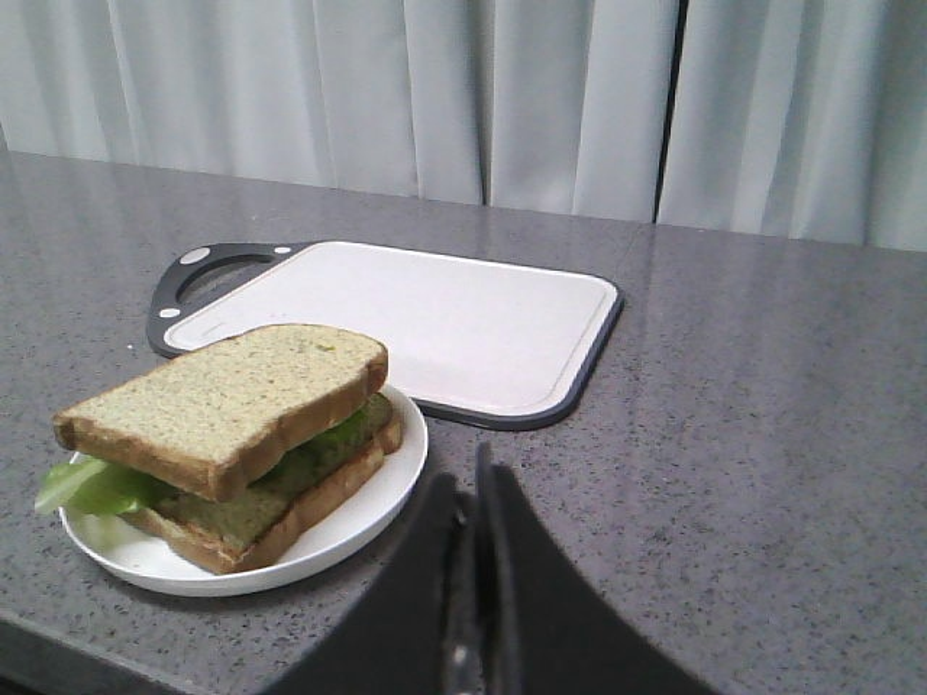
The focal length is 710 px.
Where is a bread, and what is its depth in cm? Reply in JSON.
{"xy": [210, 440], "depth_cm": 30.2}
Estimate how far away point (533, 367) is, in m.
0.482
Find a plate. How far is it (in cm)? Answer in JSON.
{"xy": [139, 558], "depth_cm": 33.2}
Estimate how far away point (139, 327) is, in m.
0.554
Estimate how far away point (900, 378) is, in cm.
48.0
